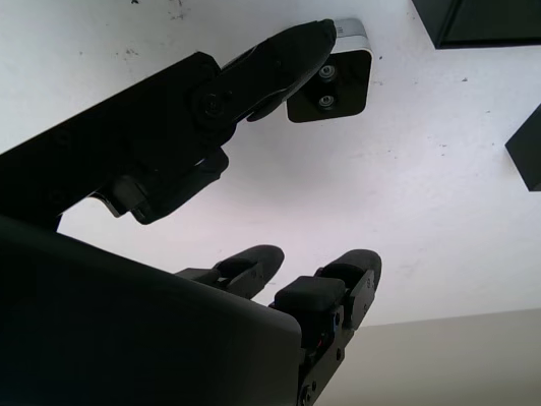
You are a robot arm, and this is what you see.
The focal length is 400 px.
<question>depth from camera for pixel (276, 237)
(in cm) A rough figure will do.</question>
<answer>That's 35 cm.</answer>
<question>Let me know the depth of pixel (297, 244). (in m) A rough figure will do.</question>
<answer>Pixel (297, 244) sits about 0.36 m away.</answer>
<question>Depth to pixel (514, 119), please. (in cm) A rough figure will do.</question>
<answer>That's 25 cm.</answer>
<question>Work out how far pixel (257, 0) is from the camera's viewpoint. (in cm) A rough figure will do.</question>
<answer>About 17 cm from the camera.</answer>
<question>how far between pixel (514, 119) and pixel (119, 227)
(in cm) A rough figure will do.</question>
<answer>Close to 29 cm.</answer>
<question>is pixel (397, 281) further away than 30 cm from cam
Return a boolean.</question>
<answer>true</answer>
